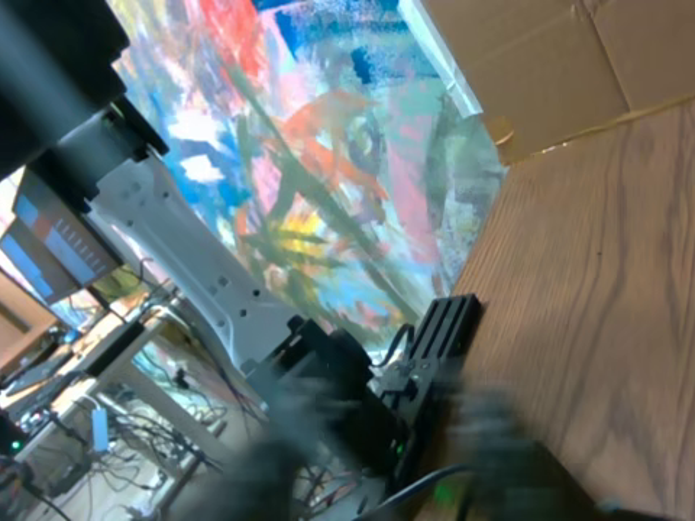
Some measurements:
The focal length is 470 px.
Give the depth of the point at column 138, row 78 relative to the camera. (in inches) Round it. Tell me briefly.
In camera coordinates, the point at column 138, row 78 has a depth of 46 inches.
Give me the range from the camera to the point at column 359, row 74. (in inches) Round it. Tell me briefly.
In this image, the depth of the point at column 359, row 74 is roughly 34 inches.
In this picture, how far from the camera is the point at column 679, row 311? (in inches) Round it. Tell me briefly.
The depth of the point at column 679, row 311 is 14 inches.
